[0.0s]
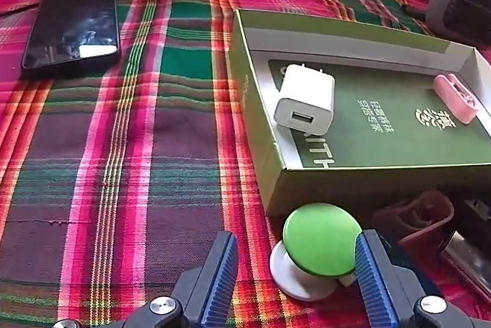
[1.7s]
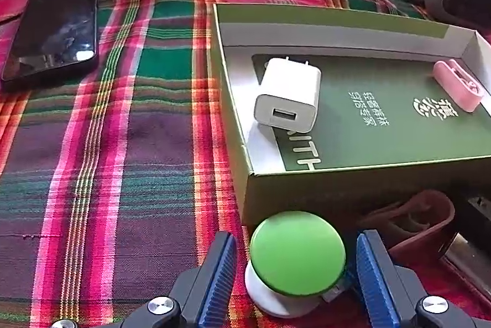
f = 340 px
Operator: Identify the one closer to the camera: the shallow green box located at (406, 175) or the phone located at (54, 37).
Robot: The shallow green box.
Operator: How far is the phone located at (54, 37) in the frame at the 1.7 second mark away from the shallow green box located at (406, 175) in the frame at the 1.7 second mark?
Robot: 25.4 centimeters.
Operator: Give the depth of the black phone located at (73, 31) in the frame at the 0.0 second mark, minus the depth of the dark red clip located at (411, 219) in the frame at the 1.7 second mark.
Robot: 5.2 centimeters.
